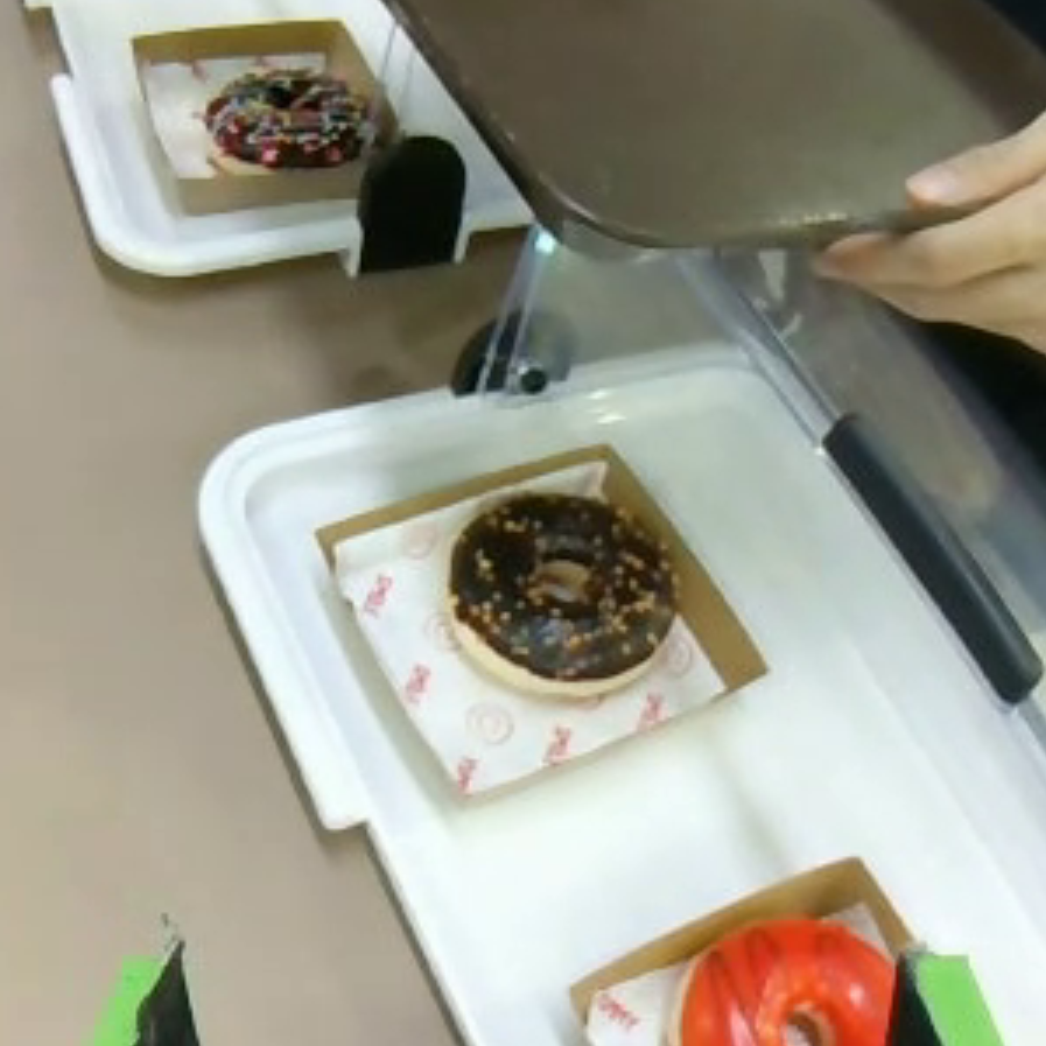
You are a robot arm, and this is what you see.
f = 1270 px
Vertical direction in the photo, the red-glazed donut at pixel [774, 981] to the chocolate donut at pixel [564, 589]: up.
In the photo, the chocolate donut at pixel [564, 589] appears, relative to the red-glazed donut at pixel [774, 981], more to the left.
